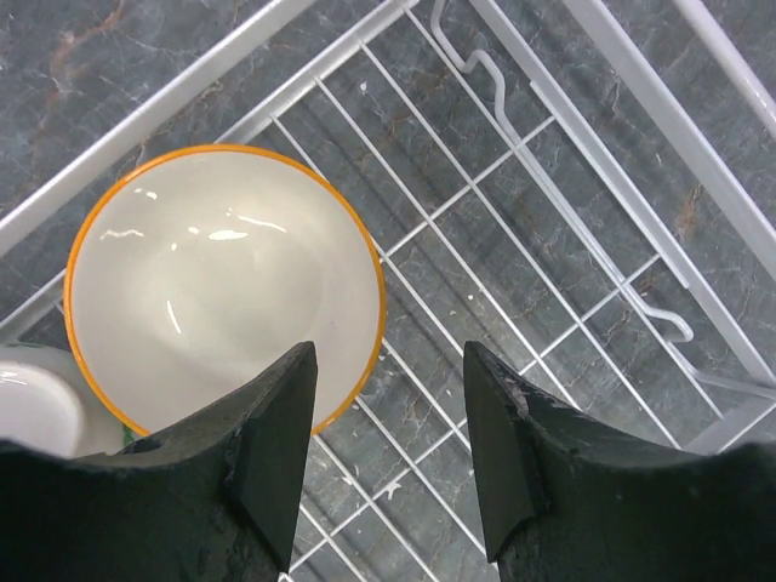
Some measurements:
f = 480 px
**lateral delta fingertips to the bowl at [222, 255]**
6.2 centimetres to the left

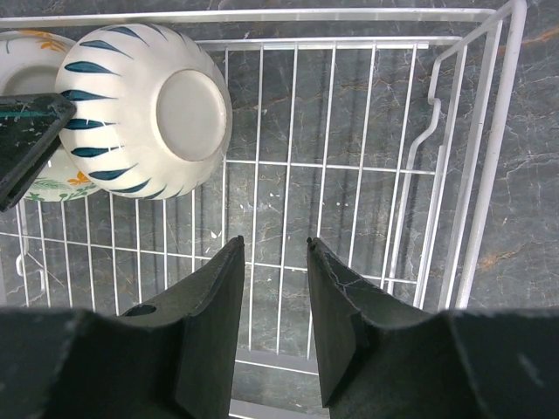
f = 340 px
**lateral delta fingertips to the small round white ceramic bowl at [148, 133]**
6.9 centimetres to the left

